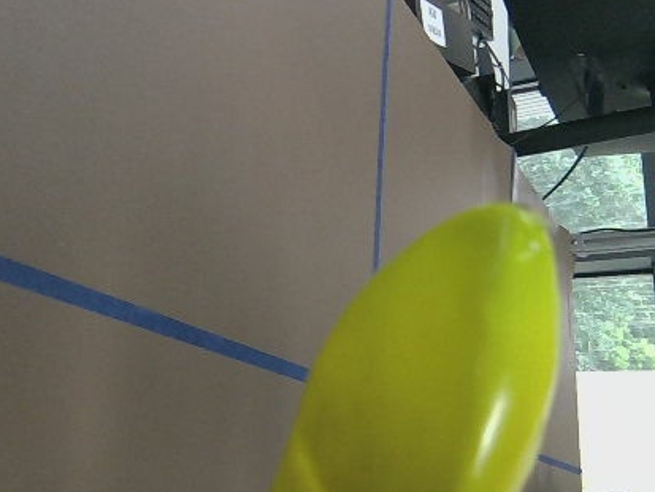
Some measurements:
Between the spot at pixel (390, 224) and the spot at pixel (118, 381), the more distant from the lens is the spot at pixel (390, 224).
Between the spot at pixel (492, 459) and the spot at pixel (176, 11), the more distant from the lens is the spot at pixel (176, 11).
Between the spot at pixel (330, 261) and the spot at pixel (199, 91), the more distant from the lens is the spot at pixel (330, 261).
